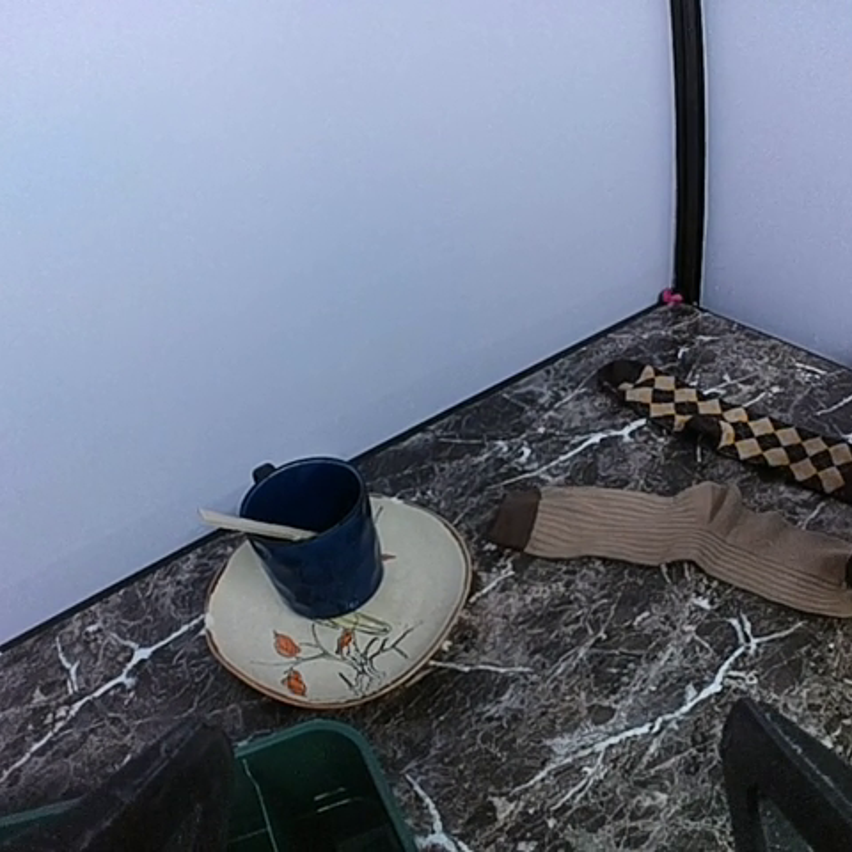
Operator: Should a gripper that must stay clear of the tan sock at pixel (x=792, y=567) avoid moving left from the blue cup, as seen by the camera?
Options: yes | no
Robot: no
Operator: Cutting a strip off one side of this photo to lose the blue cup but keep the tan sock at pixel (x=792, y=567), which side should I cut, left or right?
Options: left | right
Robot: left
